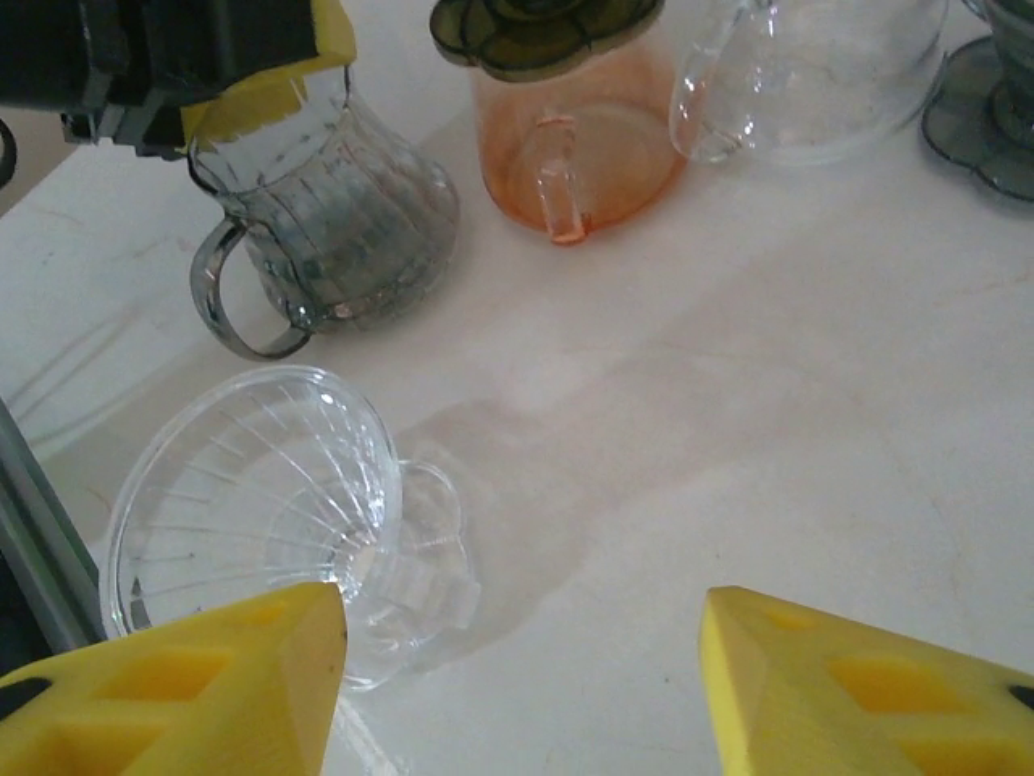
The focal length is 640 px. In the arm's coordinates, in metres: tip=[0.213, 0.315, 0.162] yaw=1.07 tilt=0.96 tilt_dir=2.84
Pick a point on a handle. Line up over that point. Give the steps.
Handle: at (554, 130)
Spot straight below the gripper: (634, 667)
Gap right in the image ≈ -0.008 m
Gap up in the image ≈ 0.187 m
Image right, in the arm's axes = (cos(yaw), sin(yaw)) = (cos(1.07), sin(1.07)) = (0.480, 0.877)
Image up, in the arm's axes = (-sin(yaw), cos(yaw)) = (-0.877, 0.480)
Move = gap right · image right + gap up · image up = -0.008 · (0.480, 0.877) + 0.187 · (-0.877, 0.480) = (-0.168, 0.083) m
Goal = tip + move = (0.213, 0.315) + (-0.168, 0.083) = (0.045, 0.398) m
Length of the move = √((-0.168)² + 0.083²) = 0.187 m
Lined up to begin with (within 0.02 m)? 0.187 ≥ 0.02, so no
